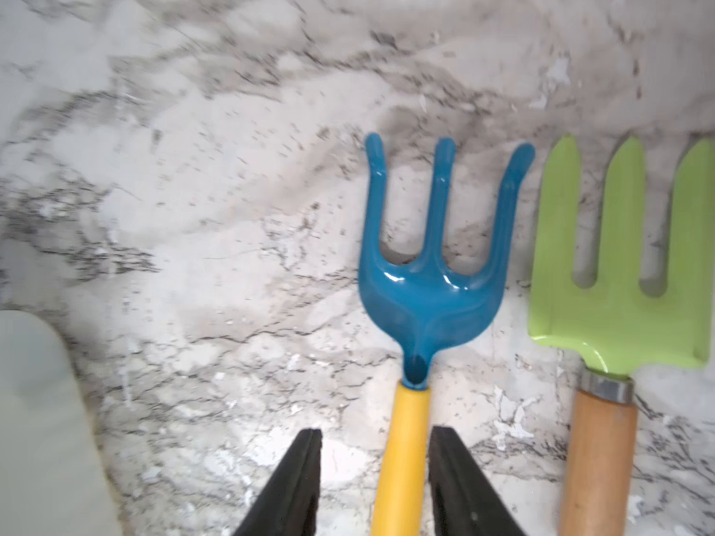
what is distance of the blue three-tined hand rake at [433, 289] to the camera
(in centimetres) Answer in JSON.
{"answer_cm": 15.4}
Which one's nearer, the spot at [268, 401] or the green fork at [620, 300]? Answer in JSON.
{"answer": "green fork at [620, 300]"}
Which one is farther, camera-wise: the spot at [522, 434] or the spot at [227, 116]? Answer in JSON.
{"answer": "spot at [227, 116]"}
